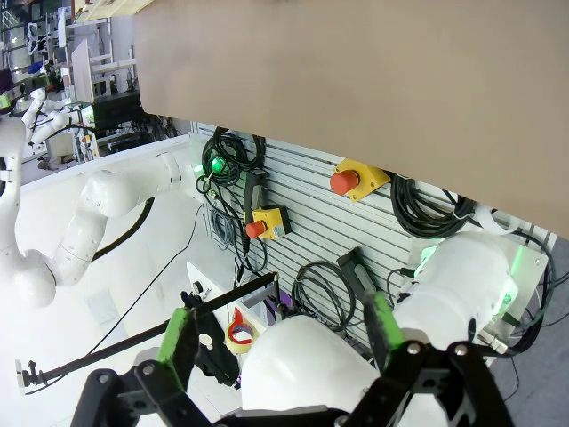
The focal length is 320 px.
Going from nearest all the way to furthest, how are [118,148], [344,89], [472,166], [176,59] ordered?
[472,166] < [344,89] < [176,59] < [118,148]

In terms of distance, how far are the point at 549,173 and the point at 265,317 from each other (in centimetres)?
88.4

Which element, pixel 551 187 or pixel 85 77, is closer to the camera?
pixel 551 187

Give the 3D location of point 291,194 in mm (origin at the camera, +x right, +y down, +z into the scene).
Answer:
(20, -64, 788)

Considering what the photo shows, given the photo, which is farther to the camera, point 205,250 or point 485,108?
point 205,250

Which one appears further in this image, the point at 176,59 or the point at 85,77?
the point at 85,77

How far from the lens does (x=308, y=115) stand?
1.525ft

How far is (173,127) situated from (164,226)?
1.582 m

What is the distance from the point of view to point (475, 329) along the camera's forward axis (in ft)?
1.132

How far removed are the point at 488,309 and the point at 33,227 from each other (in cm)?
202.6

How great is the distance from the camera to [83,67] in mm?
2424

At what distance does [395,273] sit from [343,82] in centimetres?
35.5

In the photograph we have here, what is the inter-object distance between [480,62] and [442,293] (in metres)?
0.274

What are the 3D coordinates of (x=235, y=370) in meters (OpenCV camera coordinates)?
(-0.197, 0.617, 1.217)

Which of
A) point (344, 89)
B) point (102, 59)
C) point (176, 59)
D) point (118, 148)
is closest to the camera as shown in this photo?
point (344, 89)

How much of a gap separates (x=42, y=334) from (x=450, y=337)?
227.8 cm

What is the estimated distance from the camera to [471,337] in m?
0.345

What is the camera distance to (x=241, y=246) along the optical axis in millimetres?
1042

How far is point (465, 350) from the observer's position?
0.098m

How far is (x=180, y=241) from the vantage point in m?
2.193

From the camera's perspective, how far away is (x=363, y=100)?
386 millimetres

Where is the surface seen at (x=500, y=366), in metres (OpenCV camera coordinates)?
(1.141, 0.761, 1.285)

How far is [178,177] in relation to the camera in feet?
2.969
